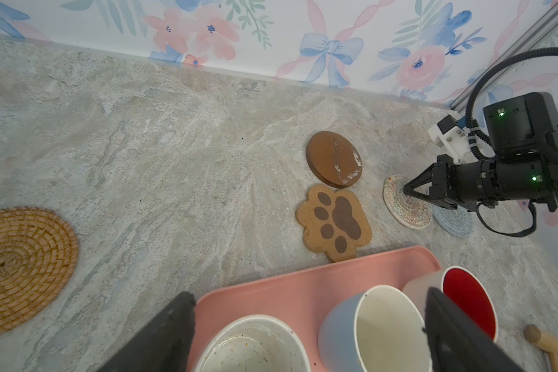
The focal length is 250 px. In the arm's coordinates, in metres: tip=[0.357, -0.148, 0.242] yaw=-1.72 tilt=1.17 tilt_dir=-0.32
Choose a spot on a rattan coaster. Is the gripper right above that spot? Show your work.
Rattan coaster: pixel (7, 272)
Spot straight below the gripper: (226, 345)
Offset right in the picture ≈ -0.200 m
Offset up in the picture ≈ 0.047 m
Picture right, in the arm's axes = (cos(yaw), sin(yaw)) = (cos(-1.72), sin(-1.72)) = (-0.149, -0.989)
Picture up, in the arm's axes = (-sin(yaw), cos(yaw)) = (0.989, -0.149)
Move = offset right × picture right + offset up × picture up = -0.200 × (-0.149, -0.989) + 0.047 × (0.989, -0.149) = (0.076, 0.191) m
Goal = tip + move = (0.357, -0.148) + (0.076, 0.191) = (0.433, 0.043) m
Length of the move = √(0.076² + 0.191²) = 0.206 m
Lined up (within 0.02 m)? 0.206 ≥ 0.02, so no
